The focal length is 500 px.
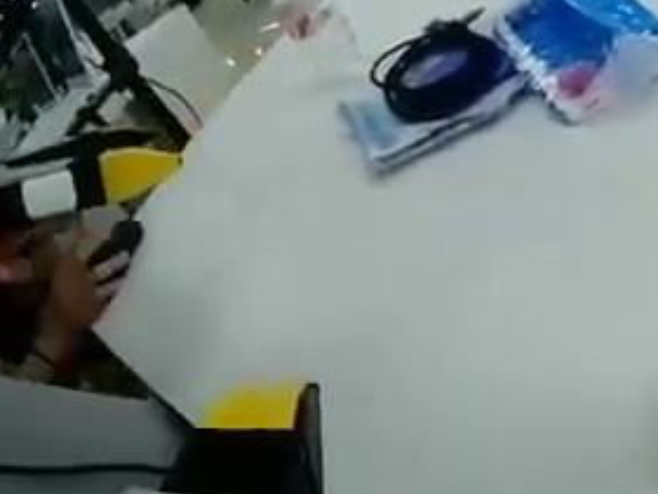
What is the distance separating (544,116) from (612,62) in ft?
0.208

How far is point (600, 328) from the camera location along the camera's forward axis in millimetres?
200

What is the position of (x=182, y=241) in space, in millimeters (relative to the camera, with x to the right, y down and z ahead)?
(-155, -2, 503)

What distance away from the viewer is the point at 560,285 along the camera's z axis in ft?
0.743

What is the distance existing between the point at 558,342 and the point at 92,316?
1.617 feet

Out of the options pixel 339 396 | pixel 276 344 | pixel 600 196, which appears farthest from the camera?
pixel 276 344

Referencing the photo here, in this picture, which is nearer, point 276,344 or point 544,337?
point 544,337

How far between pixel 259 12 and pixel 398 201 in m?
4.377

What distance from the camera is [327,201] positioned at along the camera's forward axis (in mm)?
389

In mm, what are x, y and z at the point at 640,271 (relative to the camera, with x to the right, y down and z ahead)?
(144, 15, 201)

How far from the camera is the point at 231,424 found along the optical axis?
0.318ft

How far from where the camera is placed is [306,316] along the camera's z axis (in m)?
0.326

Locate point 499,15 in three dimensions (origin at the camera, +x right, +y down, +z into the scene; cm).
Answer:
(13.6, -19.6, 36.8)

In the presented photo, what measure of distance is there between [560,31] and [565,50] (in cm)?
1.9

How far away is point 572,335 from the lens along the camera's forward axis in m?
0.208

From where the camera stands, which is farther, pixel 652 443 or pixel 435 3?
pixel 435 3

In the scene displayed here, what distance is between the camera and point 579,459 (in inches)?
6.83

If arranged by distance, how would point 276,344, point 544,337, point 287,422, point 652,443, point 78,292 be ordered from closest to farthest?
point 287,422, point 652,443, point 544,337, point 276,344, point 78,292

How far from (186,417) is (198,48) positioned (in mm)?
1974

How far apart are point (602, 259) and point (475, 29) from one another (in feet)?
0.840

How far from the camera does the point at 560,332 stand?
212 mm

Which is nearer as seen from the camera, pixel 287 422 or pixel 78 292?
pixel 287 422

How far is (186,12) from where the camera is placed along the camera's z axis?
1929 millimetres
